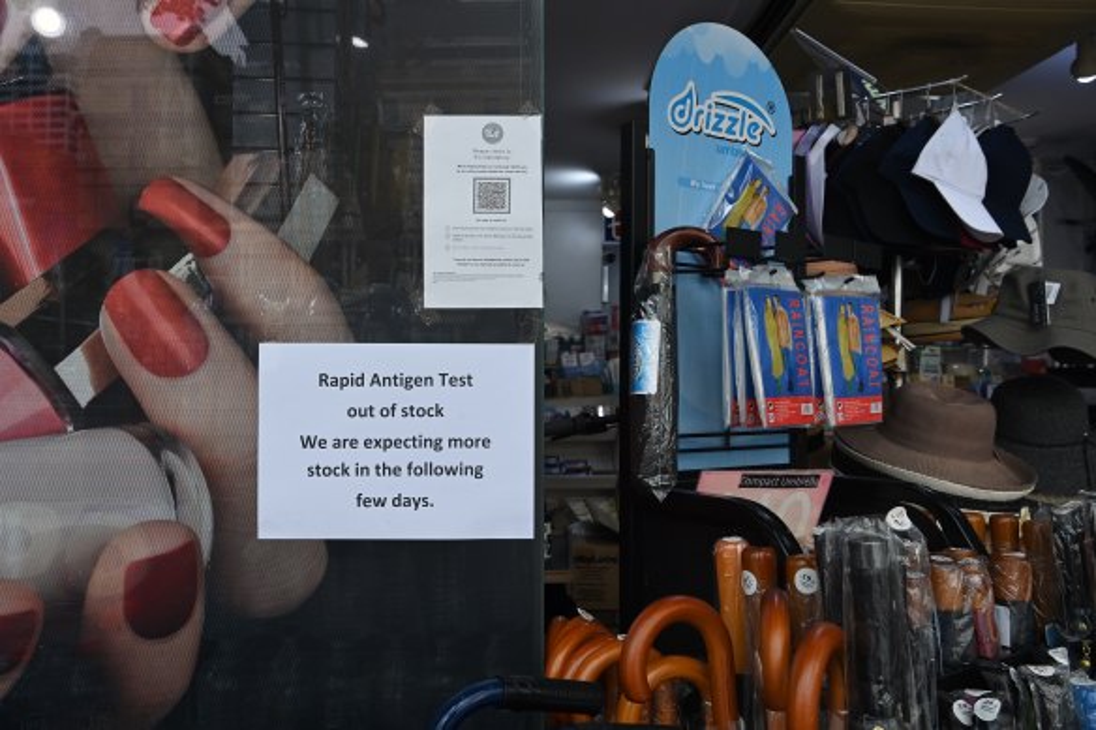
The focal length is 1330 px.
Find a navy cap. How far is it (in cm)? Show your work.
Location: (918, 186)
Edges: (901, 136), (948, 243)
Apparent span = √((948 - 901)² + (243 - 136)²) = 117 px
Actual span ≈ 20.9 cm
Depth = focal length · actual span / apparent span = 1330 · 20.9 / 117 = 237.6 cm
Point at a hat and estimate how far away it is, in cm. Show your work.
Location: (939, 445)
Edges: (837, 428), (1035, 473)
Apparent span = √((1035 - 837)² + (473 - 428)²) = 203 px
Actual span ≈ 34.5 cm
Depth = focal length · actual span / apparent span = 1330 · 34.5 / 203 = 226.0 cm
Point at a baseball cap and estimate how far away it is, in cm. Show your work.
Location: (959, 175)
Edges: (941, 124), (986, 241)
Apparent span = √((986 - 941)² + (241 - 124)²) = 125 px
Actual span ≈ 22.4 cm
Depth = focal length · actual span / apparent span = 1330 · 22.4 / 125 = 238.3 cm
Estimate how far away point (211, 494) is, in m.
1.561
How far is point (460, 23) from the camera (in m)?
1.568
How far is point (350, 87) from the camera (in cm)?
156.5
